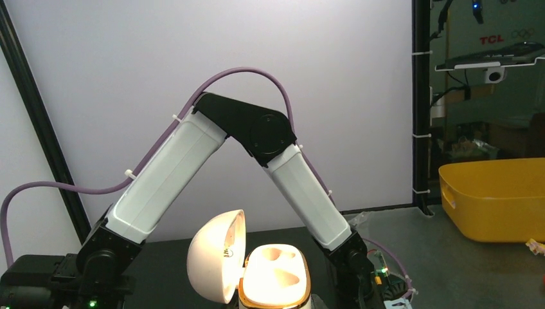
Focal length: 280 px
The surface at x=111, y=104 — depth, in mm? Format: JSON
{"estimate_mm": 737}

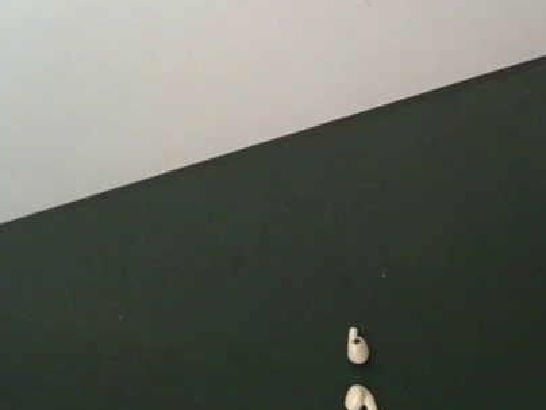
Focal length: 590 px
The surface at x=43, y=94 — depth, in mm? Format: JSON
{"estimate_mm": 646}

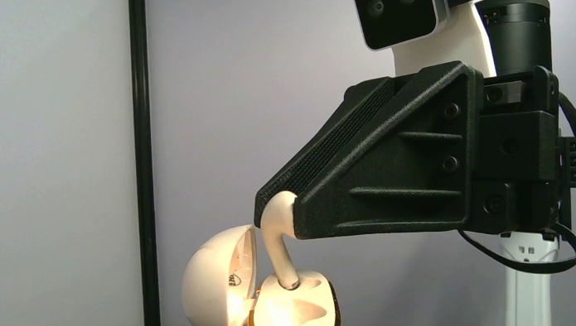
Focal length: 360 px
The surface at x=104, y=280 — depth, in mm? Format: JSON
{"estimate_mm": 794}

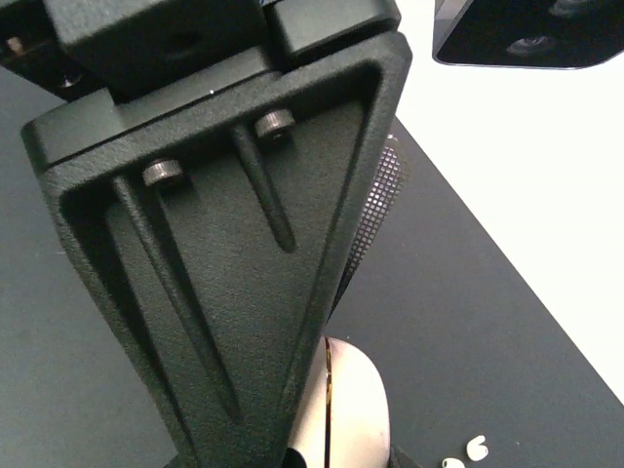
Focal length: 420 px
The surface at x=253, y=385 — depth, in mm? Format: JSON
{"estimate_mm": 77}

